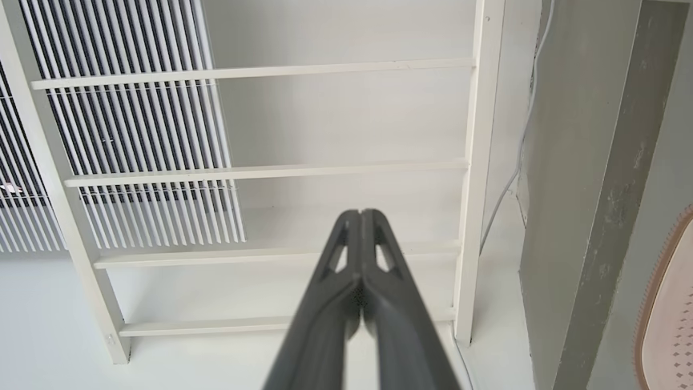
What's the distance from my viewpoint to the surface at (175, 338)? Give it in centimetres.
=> 98.1 centimetres.
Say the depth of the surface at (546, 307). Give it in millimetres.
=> 836 millimetres.
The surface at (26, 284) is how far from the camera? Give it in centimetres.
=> 103.7 centimetres.
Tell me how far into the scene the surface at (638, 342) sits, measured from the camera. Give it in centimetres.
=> 46.1 centimetres.
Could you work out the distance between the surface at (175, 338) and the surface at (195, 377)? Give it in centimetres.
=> 11.1 centimetres.
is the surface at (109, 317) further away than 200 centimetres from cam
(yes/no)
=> No.
